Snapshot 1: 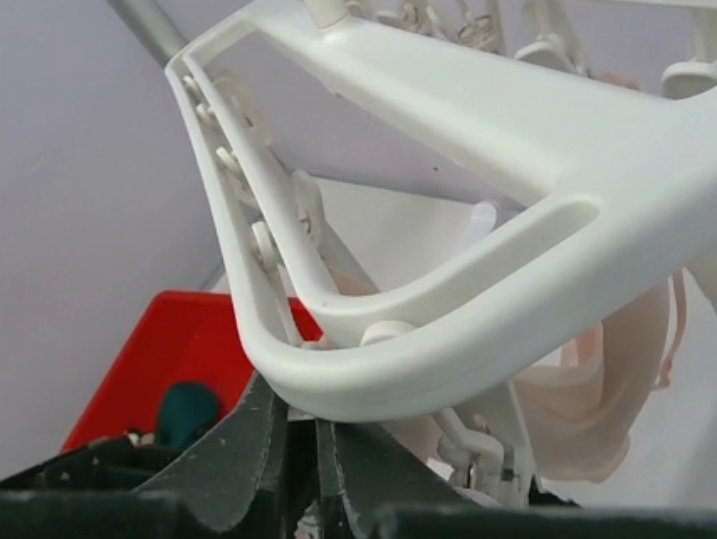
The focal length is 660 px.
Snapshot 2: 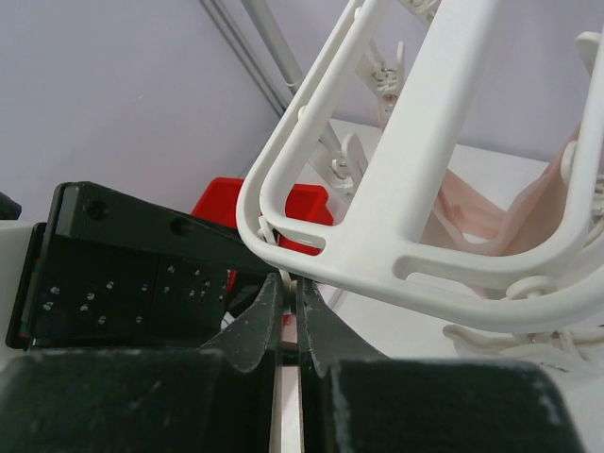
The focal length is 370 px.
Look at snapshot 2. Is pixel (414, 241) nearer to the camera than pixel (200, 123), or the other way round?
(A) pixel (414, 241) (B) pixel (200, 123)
A
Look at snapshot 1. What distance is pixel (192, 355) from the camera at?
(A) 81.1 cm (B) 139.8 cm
A
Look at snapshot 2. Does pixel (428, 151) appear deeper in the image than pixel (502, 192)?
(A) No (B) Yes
A
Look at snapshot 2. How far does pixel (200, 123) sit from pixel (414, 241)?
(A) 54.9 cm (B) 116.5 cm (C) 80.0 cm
C
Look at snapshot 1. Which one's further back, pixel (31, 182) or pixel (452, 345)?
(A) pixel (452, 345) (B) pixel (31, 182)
B
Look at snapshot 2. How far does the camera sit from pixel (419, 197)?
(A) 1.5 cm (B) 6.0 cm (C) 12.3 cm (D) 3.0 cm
C
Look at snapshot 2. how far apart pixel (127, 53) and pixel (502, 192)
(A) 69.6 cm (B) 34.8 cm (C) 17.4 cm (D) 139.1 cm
A
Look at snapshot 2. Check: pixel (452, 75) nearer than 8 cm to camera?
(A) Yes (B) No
B
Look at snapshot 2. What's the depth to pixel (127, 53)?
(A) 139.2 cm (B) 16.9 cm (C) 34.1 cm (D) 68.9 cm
D
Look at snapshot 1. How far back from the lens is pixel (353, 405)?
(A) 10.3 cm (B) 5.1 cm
A
